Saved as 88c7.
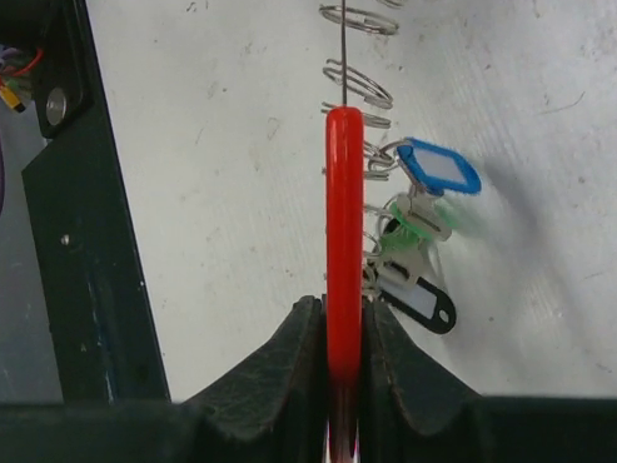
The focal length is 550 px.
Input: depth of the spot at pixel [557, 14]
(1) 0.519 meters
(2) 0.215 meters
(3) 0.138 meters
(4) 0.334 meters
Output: (2)
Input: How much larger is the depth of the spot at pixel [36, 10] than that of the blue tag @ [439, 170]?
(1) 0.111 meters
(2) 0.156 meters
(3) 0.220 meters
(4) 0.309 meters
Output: (3)
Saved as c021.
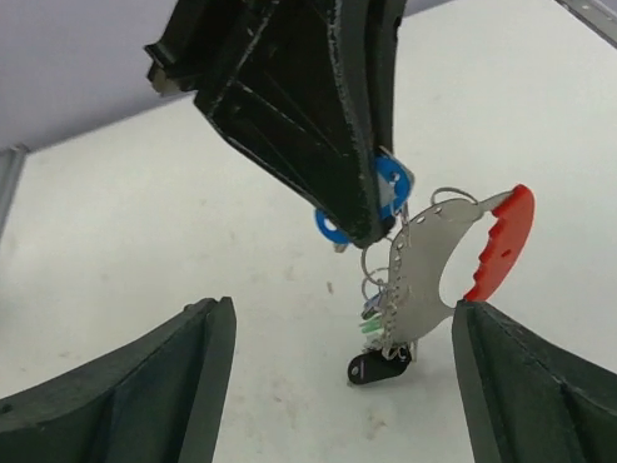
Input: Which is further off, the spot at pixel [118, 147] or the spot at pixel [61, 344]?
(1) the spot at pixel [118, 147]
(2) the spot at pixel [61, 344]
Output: (1)
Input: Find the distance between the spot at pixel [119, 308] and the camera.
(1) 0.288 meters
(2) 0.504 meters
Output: (2)
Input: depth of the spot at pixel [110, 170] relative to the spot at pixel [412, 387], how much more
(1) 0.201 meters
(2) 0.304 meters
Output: (2)
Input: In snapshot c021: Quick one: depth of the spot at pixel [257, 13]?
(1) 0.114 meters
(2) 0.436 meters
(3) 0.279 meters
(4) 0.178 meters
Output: (4)
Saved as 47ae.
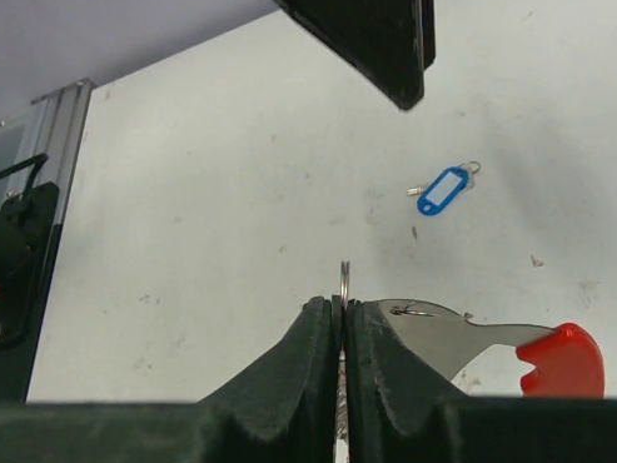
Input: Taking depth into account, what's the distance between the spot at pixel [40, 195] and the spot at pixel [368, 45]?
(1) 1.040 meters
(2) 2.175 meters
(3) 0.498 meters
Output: (3)
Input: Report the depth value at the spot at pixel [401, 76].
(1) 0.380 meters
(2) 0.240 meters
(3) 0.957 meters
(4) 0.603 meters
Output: (2)
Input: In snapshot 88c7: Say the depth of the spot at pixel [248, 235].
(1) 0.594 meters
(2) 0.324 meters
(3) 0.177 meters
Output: (2)
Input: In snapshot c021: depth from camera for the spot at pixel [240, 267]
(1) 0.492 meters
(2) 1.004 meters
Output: (1)
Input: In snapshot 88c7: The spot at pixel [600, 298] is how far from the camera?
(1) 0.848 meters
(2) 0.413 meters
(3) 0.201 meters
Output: (3)
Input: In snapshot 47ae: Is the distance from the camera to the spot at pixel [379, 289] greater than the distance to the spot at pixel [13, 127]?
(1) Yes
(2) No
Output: (2)
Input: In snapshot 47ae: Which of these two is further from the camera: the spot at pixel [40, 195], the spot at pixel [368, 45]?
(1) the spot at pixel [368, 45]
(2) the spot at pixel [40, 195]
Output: (2)
